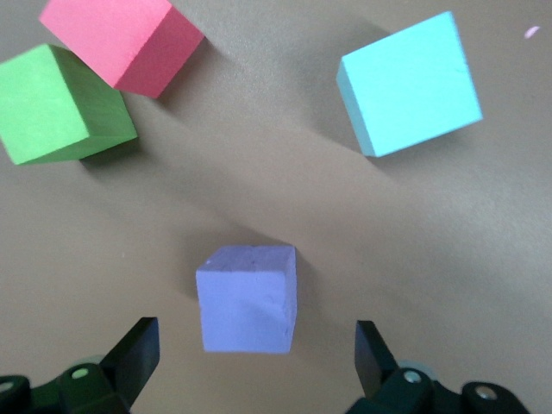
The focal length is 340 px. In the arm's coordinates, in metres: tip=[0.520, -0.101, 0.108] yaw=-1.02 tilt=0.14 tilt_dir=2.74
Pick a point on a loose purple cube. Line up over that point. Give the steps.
Loose purple cube: pixel (247, 297)
Going straight down, the gripper lands at: (272, 292)
Gap right in the picture ≈ -0.017 m
Gap up in the picture ≈ -0.004 m
Picture right, in the arm's axes = (cos(yaw), sin(yaw)) = (cos(-1.02), sin(-1.02)) = (0.523, -0.852)
Picture up, in the arm's axes = (-sin(yaw), cos(yaw)) = (0.852, 0.523)
Move = gap right × picture right + gap up × picture up = -0.017 × (0.523, -0.852) + (-0.004) × (0.852, 0.523) = (-0.012, 0.012) m
New position = tip + move = (0.520, -0.101) + (-0.012, 0.012) = (0.508, -0.089) m
Length of the move = √((-0.012)² + 0.012²) = 0.017 m
Lined up before moving (within 0.02 m)? 0.017 < 0.02, so yes
